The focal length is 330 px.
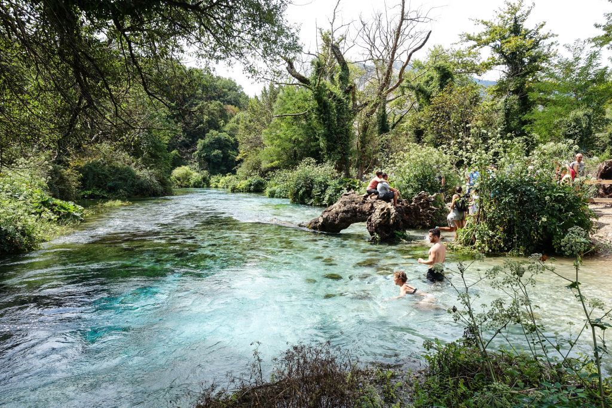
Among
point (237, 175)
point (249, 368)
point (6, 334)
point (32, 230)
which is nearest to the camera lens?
point (249, 368)

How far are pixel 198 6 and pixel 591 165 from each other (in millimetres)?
21793

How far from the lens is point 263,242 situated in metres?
11.7

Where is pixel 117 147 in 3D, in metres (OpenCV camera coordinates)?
(-3.38, -1.02, 6.00)

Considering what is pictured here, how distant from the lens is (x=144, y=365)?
417 centimetres

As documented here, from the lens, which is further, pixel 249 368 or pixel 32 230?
pixel 32 230

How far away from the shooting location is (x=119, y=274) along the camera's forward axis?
790 cm

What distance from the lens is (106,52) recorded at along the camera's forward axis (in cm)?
641

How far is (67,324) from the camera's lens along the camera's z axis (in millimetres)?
5312

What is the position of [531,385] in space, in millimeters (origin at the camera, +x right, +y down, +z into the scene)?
(1973, 1593, 2934)

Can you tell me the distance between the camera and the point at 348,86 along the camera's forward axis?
2923 centimetres

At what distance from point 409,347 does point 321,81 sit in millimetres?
25505

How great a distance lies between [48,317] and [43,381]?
207 centimetres

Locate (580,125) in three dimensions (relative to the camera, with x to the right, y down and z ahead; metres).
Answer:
(17.84, -5.12, 21.73)

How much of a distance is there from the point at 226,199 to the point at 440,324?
2613 cm

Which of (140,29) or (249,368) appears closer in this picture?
(249,368)

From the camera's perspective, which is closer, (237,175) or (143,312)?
(143,312)

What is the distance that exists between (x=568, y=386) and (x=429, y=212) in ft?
36.9

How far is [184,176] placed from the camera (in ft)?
177

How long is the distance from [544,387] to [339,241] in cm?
888

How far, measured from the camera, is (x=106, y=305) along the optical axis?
19.9 feet

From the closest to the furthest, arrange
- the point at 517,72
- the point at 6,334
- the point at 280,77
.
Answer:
the point at 6,334, the point at 280,77, the point at 517,72

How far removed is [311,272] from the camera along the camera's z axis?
811 centimetres
